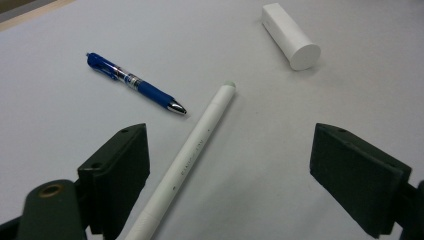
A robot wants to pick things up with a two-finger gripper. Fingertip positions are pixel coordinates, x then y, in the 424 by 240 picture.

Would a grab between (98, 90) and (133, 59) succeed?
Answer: Yes

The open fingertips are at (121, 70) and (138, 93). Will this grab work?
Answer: No

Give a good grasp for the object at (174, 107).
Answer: [[118, 94], [144, 72]]

